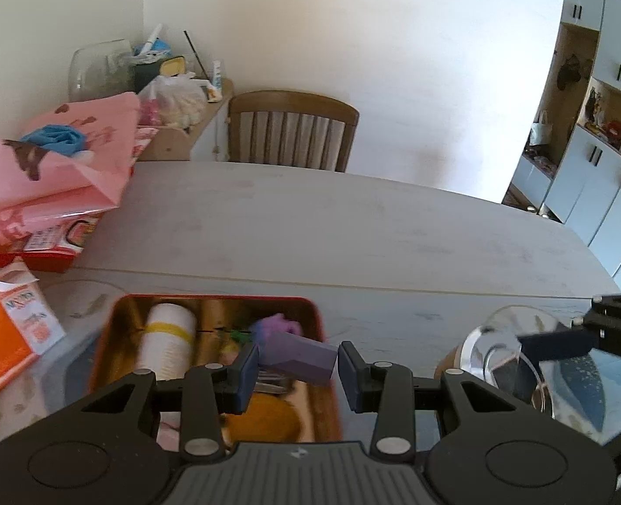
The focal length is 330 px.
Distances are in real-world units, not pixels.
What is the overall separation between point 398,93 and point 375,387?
1244 millimetres

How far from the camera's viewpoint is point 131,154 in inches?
13.83

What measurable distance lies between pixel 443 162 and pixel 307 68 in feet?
2.266

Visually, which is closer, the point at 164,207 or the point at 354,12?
the point at 164,207

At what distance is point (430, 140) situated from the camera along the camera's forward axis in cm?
123.5

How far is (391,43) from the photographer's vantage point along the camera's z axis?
0.981 metres

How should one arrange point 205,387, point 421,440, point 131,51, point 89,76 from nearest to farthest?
point 205,387 < point 421,440 < point 89,76 < point 131,51

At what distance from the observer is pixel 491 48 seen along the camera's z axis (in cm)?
95.9

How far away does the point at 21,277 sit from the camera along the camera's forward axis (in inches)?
8.83

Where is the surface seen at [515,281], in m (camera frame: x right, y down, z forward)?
(0.336, 0.043, 0.456)

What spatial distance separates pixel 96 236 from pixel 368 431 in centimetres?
43.0

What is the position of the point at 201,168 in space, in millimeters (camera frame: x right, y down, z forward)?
(-204, -161, 580)

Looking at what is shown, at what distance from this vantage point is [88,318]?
29.6 centimetres

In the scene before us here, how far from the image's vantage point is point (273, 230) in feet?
1.505

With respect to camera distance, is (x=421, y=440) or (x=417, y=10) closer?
(x=421, y=440)

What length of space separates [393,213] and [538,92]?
120.9cm

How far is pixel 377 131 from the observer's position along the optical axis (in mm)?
1211

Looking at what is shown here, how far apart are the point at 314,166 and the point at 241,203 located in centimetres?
75.8

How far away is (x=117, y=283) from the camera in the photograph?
34.3cm

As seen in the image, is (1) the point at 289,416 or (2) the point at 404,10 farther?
(2) the point at 404,10

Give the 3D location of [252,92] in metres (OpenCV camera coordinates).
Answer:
(-0.192, -0.550, 1.011)

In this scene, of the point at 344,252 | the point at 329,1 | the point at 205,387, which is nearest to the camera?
the point at 205,387

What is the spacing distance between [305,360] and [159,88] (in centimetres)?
64.4
